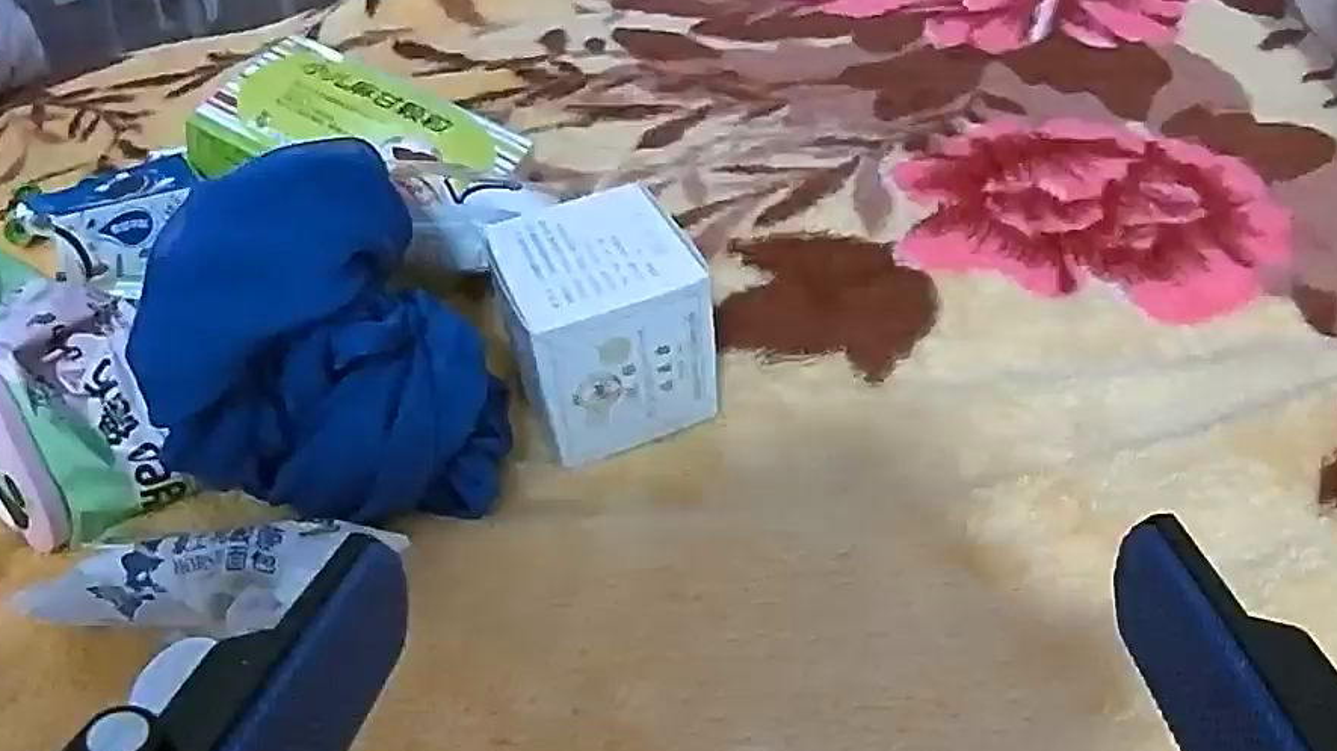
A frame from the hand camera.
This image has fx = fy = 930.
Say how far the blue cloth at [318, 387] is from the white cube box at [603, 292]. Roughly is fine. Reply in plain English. 4 inches
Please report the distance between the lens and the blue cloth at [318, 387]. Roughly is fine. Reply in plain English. The blue cloth at [318, 387] sits about 9 inches away.
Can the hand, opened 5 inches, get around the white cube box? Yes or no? Yes.
